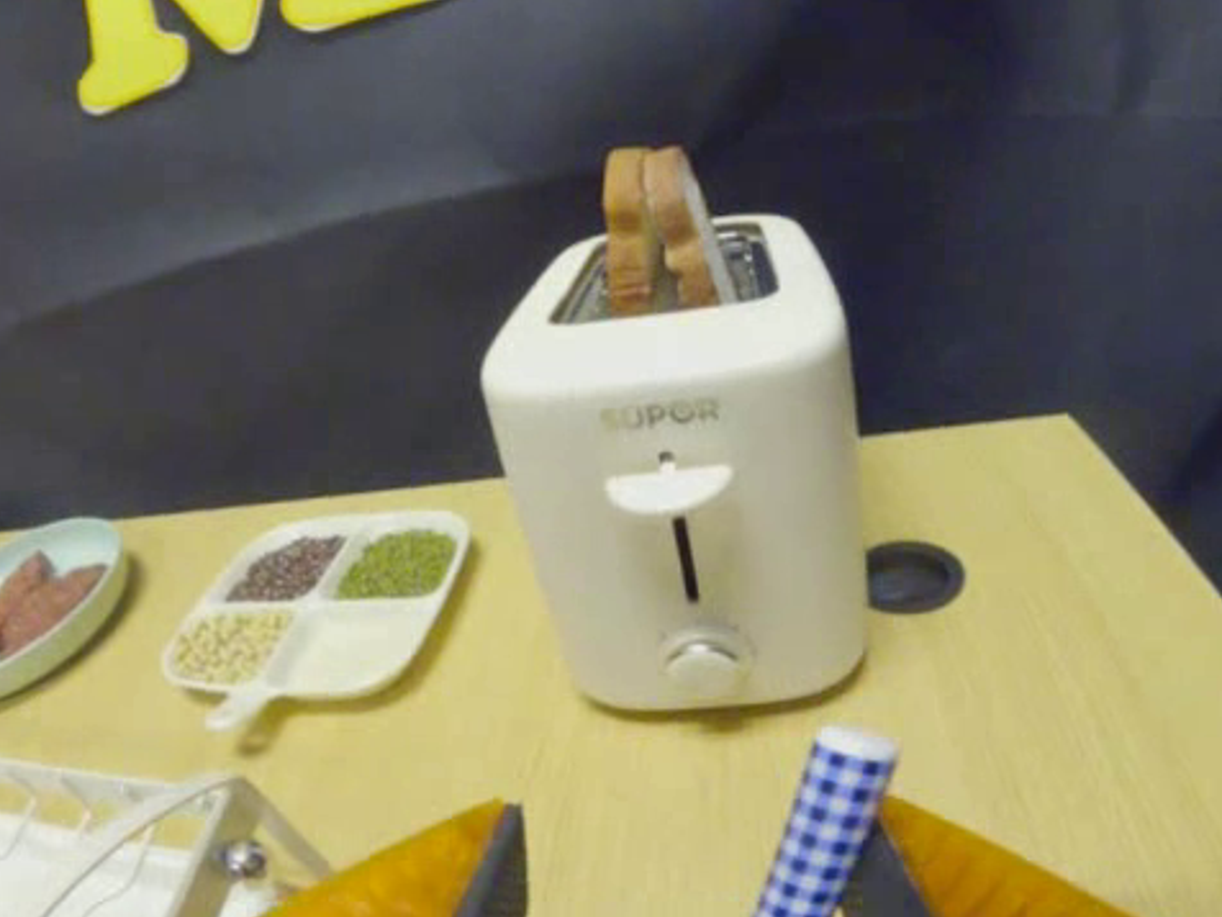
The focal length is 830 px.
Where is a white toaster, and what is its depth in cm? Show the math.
Location: (673, 422)
Opposite edges: (513, 498), (855, 442)
Size in pixels = sqrt((855 - 513)**2 + (498 - 442)**2) = 347 px
Physical size ~ 10.9 cm
Distance = focal length * physical size / size in pixels = 830 * 10.9 / 347 = 26.1 cm
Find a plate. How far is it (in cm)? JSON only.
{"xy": [80, 543], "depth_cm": 49.5}
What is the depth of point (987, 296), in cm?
53.9
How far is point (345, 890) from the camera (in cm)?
10.9
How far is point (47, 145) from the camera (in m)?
0.46
